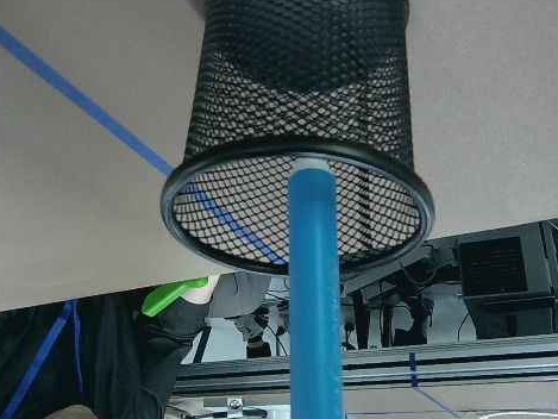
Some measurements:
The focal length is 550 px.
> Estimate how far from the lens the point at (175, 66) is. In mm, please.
The point at (175, 66) sits about 258 mm away.
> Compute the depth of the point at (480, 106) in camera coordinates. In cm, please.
It's roughly 27.1 cm from the lens.
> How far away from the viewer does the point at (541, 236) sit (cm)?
137.3 cm from the camera.
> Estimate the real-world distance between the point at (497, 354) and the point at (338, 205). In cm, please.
Just about 78.9 cm.
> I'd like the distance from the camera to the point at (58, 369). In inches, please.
I'd say 34.7 in.
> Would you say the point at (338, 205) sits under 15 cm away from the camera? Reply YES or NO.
NO
